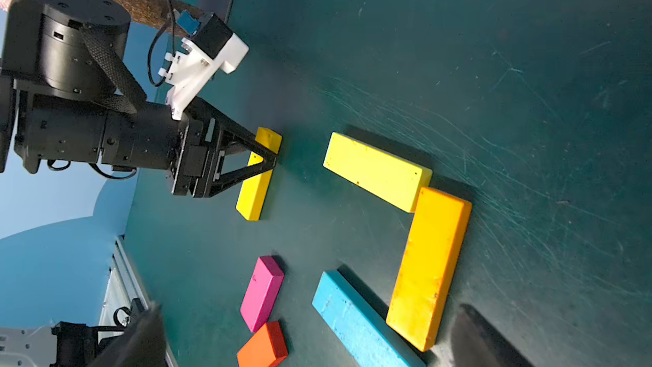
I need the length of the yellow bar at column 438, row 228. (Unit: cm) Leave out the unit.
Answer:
8.9
